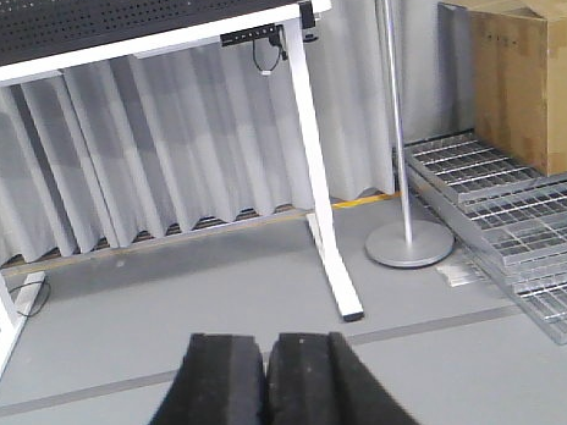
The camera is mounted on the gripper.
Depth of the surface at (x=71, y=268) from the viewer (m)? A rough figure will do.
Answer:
2.28 m
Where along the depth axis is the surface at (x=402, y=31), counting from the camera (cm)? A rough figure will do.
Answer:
224 cm
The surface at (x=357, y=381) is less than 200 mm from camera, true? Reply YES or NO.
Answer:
YES
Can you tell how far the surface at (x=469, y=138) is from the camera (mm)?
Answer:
2195 mm
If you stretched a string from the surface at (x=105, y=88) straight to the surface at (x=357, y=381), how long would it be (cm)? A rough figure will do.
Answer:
211 cm
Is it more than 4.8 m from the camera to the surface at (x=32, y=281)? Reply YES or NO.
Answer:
NO
